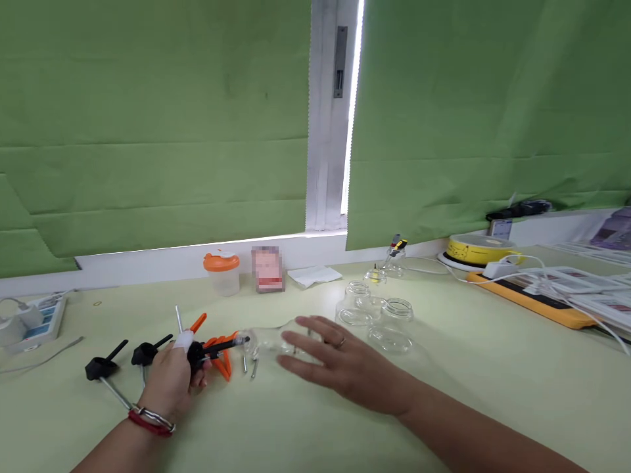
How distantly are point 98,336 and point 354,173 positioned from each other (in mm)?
831

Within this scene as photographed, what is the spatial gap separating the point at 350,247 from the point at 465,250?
33.8 centimetres

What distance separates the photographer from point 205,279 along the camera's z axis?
1.725 feet

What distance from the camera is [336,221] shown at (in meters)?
0.78

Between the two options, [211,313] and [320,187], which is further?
[320,187]

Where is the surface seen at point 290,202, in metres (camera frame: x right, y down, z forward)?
(-0.073, -0.127, 0.593)

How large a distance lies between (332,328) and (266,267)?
37.4 cm

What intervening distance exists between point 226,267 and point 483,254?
0.76m

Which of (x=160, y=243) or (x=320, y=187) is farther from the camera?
(x=320, y=187)

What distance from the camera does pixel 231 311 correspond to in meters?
0.49

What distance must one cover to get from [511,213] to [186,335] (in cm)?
116.7

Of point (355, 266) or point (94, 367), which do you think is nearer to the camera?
point (94, 367)

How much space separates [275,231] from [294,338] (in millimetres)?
436

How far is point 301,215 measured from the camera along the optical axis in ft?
2.06

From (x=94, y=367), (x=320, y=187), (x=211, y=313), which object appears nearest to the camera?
(x=94, y=367)

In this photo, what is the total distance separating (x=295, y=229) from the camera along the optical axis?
64.4 centimetres

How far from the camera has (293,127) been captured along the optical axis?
492 millimetres

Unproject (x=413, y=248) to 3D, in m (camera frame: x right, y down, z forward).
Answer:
(0.343, 0.060, 0.868)

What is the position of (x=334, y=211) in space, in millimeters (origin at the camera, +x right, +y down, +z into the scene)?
(58, -115, 758)

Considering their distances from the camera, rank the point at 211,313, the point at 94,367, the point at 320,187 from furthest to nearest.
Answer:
the point at 320,187
the point at 211,313
the point at 94,367

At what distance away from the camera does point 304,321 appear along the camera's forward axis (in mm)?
267

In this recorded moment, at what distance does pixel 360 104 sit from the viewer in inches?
23.54

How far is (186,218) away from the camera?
50.9 centimetres
